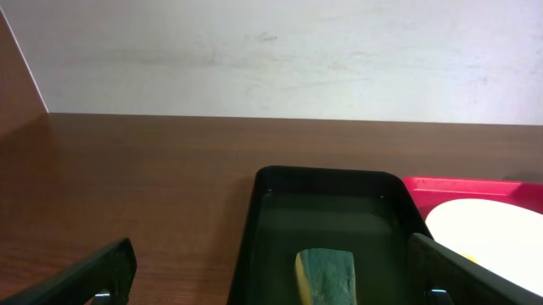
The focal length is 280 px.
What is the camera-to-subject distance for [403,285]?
266 mm

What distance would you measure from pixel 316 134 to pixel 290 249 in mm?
296

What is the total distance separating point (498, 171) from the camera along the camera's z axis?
44.0cm

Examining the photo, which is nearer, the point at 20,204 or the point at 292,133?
the point at 20,204

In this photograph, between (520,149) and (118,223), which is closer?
(118,223)

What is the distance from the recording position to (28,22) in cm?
54.3

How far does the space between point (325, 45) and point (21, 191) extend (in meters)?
0.553

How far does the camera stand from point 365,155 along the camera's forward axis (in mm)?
481

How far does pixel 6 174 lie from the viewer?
42.1 cm

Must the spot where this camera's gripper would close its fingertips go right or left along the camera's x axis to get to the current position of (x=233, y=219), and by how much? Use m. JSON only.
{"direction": "left", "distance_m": 0.048}

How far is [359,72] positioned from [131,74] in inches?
18.91

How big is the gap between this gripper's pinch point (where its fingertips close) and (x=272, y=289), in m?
0.192

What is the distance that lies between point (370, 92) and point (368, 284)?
0.421m

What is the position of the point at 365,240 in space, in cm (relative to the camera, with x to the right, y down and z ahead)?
(10.6, 10.0, 31.4)

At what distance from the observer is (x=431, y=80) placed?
1.848 feet

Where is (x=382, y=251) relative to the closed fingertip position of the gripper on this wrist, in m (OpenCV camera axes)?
(0.121, 0.074, 0.205)

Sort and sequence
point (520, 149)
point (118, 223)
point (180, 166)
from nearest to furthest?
point (118, 223), point (180, 166), point (520, 149)

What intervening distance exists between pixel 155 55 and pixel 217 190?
346 millimetres

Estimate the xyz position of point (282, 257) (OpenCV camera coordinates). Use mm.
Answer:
(10, 112, 292)

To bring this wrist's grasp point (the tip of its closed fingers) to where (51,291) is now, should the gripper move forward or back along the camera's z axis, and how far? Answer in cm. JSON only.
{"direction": "back", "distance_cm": 3.4}

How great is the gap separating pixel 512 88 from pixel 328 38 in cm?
39.7

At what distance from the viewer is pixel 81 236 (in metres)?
0.317

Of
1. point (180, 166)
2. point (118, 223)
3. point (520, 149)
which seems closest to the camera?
point (118, 223)

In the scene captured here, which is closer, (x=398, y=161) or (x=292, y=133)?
(x=398, y=161)

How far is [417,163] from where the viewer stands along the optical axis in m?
0.458

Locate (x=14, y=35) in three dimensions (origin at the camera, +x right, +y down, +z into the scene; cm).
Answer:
(-52.5, -24.0, 55.6)

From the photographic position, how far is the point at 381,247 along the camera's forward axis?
30.4cm
